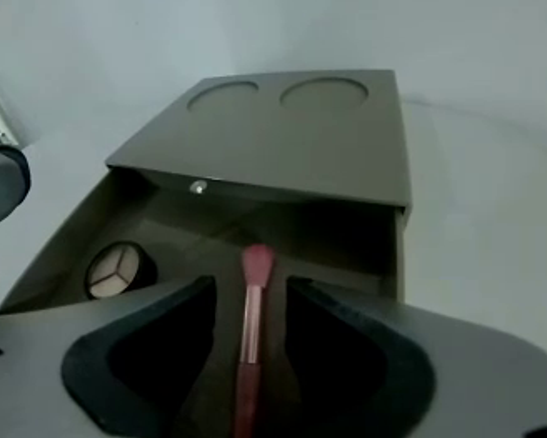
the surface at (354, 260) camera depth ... 150mm
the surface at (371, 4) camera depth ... 186mm
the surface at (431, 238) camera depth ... 168mm
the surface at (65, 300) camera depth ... 160mm
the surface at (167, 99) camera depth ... 404mm
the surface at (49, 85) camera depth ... 542mm
